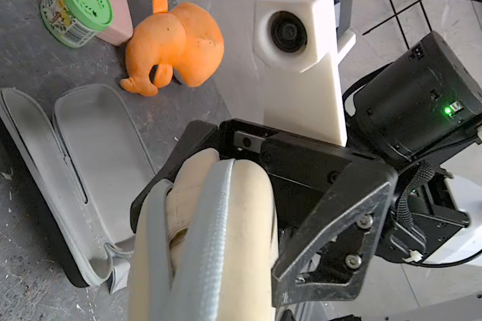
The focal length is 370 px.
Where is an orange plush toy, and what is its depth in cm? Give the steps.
Position in the image: (177, 40)
Edge pixels: (155, 94), (196, 4)
Span in pixels = sqrt((196 - 155)^2 + (94 - 4)^2) = 99 px
Real span ≈ 15.9 cm
Distance = focal length * real span / span in pixels = 370 * 15.9 / 99 = 59.4 cm
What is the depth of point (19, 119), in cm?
30.6
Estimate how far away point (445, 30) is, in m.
0.627
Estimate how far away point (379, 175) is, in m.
0.167
